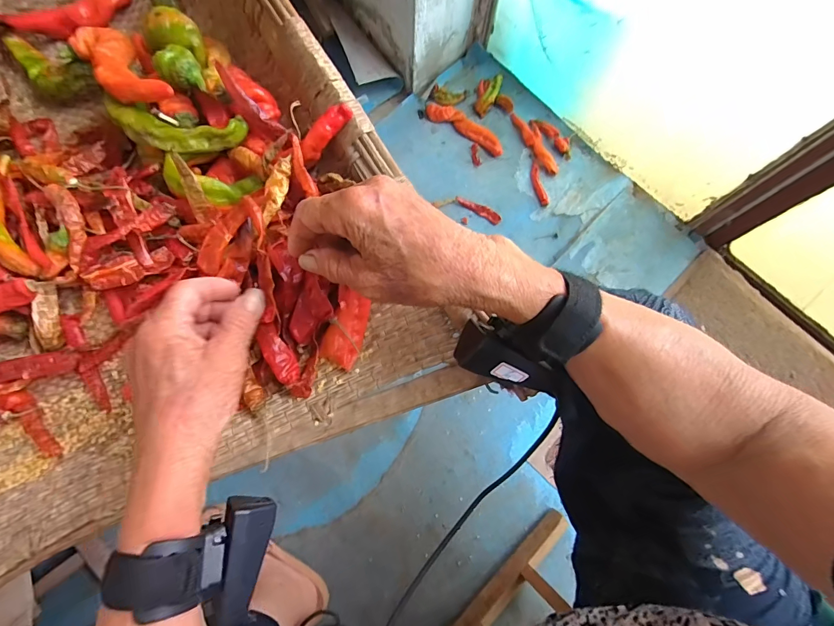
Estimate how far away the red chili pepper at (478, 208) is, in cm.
82.3
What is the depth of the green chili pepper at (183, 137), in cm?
33.0
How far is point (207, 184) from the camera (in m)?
0.331
